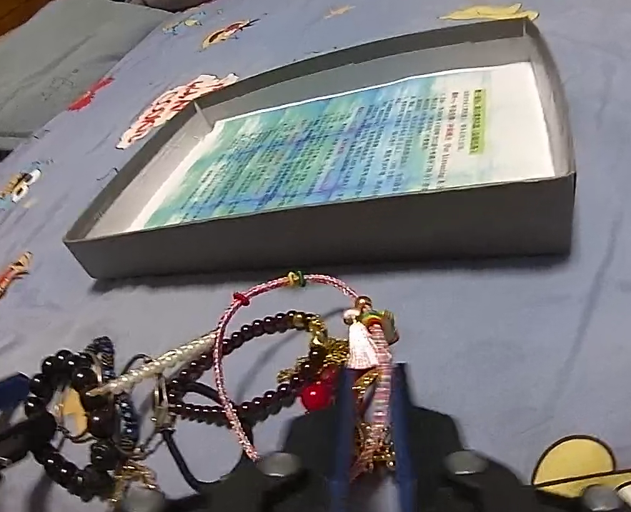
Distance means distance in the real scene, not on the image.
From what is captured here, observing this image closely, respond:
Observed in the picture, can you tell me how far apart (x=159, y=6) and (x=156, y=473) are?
54.63 inches

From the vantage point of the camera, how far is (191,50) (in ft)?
2.341

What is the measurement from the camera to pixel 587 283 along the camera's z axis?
13.1cm

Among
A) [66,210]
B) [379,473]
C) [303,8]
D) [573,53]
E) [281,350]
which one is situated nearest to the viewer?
[379,473]

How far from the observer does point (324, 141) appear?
28.2 centimetres

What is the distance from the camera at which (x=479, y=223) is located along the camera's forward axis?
0.479 feet

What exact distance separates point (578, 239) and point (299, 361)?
11.6 cm

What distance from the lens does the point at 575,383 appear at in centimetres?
10.8

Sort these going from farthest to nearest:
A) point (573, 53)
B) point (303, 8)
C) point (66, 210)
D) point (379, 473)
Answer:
point (303, 8) > point (66, 210) > point (573, 53) > point (379, 473)

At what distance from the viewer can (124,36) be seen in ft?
3.274

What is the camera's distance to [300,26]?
55.6cm

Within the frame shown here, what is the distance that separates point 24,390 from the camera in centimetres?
20.9

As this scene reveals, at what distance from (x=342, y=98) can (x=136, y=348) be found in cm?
22.9

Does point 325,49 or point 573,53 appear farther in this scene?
point 325,49

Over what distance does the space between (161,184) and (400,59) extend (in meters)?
0.210

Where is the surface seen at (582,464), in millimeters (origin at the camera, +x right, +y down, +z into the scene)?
(72, 57, 94)

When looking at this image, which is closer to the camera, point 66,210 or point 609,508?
point 609,508

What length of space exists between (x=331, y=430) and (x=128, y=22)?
131.2cm

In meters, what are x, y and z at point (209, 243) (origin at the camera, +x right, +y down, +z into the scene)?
(-0.049, -0.006, 0.201)

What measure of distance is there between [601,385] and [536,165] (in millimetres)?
116

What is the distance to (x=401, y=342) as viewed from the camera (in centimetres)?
14.7

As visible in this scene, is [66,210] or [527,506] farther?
[66,210]

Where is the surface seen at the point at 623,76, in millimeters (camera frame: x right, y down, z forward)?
(192, -119, 213)
